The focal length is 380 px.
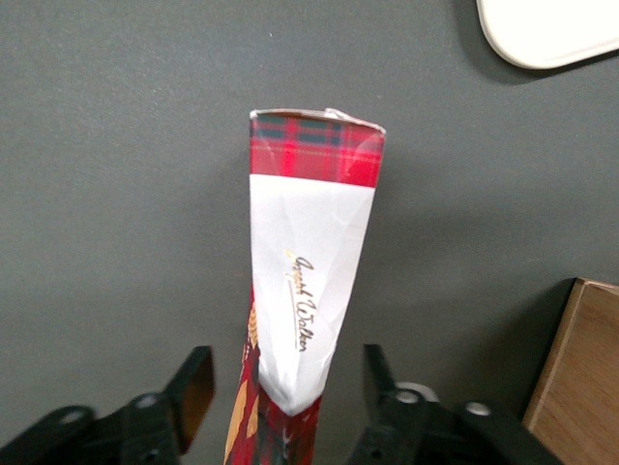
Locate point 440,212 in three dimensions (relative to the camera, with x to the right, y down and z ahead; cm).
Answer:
(7.4, -1.4, 21.7)

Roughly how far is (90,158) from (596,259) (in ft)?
0.985

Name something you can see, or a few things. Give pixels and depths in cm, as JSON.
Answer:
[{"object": "red cookie box", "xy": [308, 281], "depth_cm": 11.3}, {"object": "tray", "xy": [551, 31], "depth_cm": 19.1}]

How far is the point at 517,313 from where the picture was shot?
231 millimetres

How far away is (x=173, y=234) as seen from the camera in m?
0.217

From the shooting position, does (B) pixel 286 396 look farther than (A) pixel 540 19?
No

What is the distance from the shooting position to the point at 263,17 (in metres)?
0.193

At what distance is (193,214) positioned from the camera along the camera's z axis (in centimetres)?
21.5

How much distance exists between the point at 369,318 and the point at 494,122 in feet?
0.435

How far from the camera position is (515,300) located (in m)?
0.229

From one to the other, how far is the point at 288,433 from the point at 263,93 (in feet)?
0.536

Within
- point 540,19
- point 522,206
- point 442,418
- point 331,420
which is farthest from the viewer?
point 331,420

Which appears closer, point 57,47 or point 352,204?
point 352,204

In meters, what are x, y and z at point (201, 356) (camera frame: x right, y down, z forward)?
(-0.043, 0.046, 0.146)

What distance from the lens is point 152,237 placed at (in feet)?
0.712

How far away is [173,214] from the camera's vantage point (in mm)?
214

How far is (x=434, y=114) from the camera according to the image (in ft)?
0.673

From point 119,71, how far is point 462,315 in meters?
0.240
